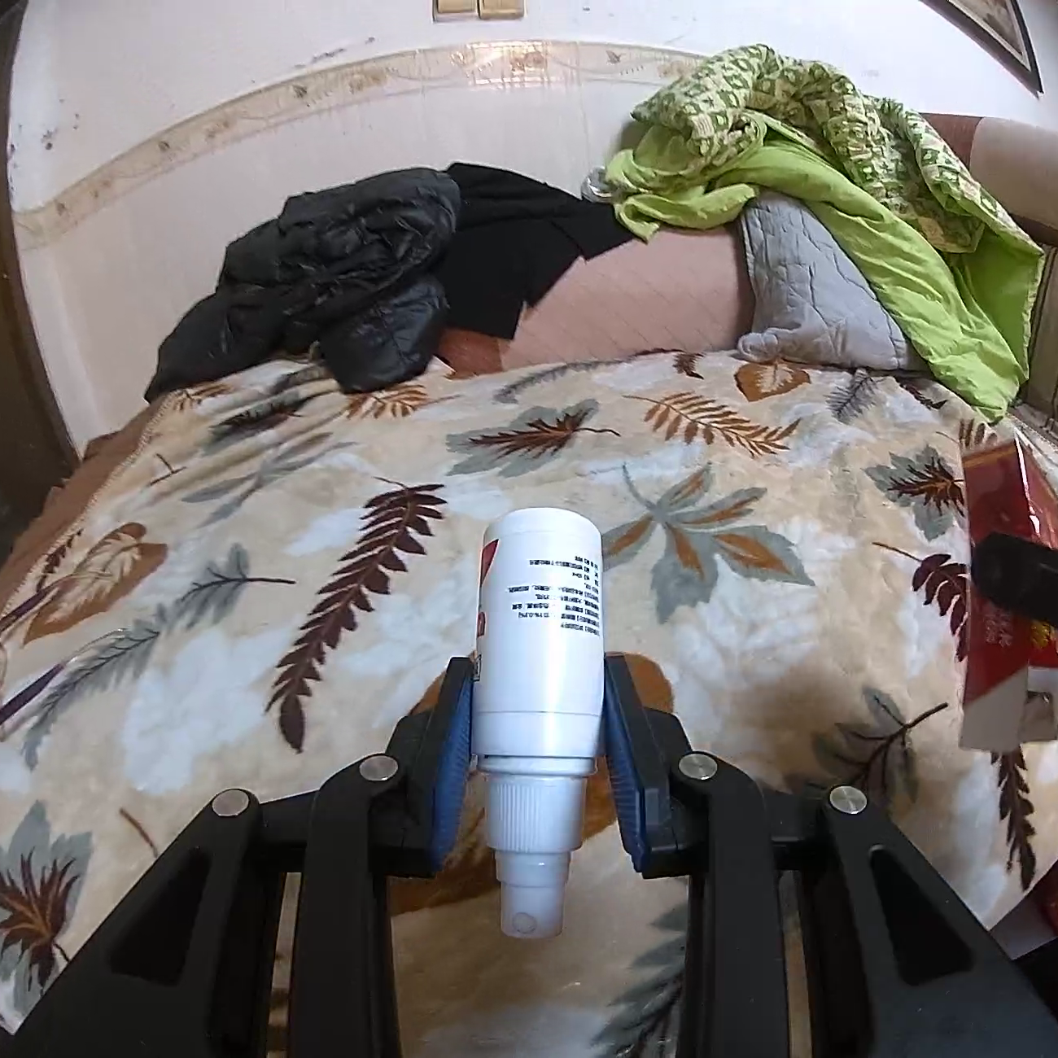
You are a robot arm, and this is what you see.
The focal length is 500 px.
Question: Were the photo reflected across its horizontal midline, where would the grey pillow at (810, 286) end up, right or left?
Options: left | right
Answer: right

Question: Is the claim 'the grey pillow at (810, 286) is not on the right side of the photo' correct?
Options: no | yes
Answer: no

